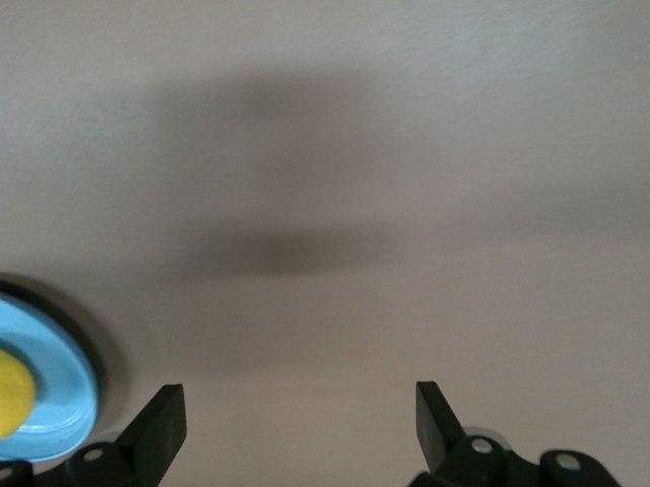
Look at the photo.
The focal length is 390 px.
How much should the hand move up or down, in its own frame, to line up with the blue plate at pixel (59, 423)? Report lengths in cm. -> For the arm to point straight at the blue plate at pixel (59, 423), its up/down shift in the end effector's frame is 14.1 cm down.
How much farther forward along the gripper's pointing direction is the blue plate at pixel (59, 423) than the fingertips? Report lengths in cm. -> It's 20.7 cm.
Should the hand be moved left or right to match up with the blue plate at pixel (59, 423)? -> I'd say left.
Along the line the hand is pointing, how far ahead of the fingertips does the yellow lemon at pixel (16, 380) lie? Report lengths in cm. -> About 16.9 cm along the axis.
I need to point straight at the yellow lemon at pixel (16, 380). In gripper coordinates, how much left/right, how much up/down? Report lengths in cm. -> You'd move 25.7 cm to the left and 7.8 cm down.
